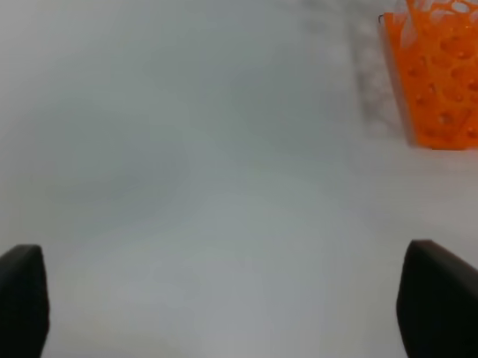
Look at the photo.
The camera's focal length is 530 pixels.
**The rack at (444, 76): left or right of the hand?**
right

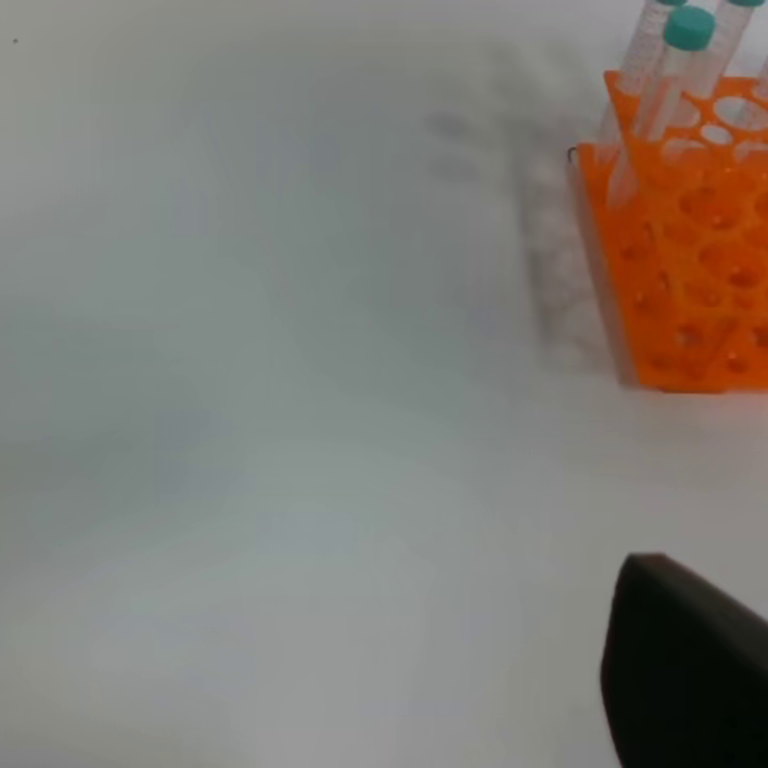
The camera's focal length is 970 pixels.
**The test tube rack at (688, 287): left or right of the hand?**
right

